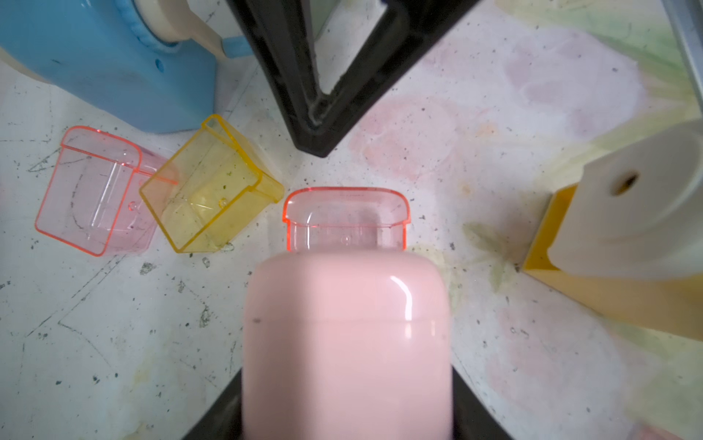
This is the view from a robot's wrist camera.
Give me the range from the camera to the spot at pixel x=554, y=313. In metres, please. 0.130 m
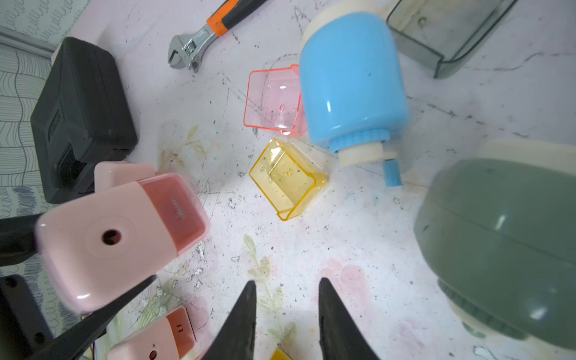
Give me the range from the camera to the spot at pixel x=321, y=87. In metres, please. 0.110 m
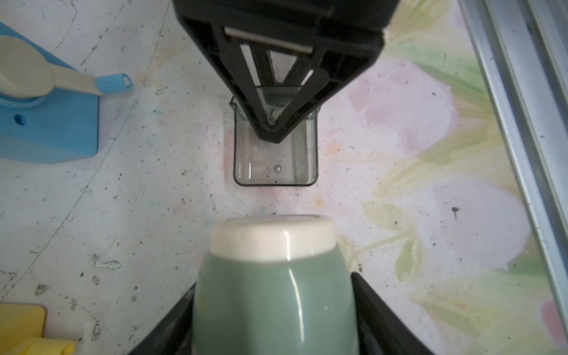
Give me the range from the camera to the spot at pixel x=505, y=259. In metres, please. 0.128 m
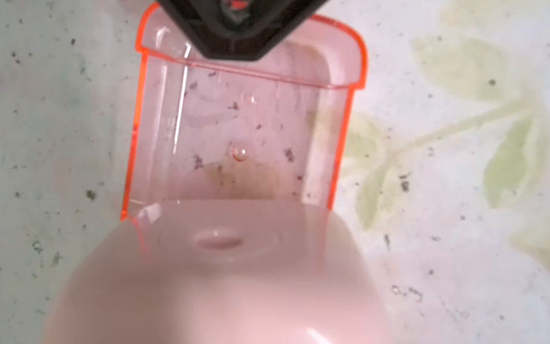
Give me the range from the camera to the spot at pixel x=151, y=116. In metres, please. 0.134 m
